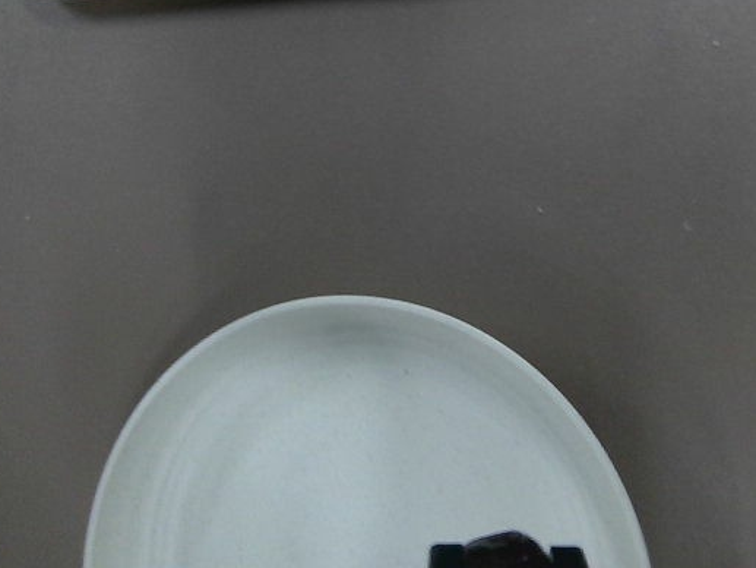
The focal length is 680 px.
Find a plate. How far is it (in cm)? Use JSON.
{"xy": [334, 432], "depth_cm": 24.0}
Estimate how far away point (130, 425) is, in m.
0.233
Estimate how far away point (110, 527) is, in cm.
23.6
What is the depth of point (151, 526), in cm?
23.9
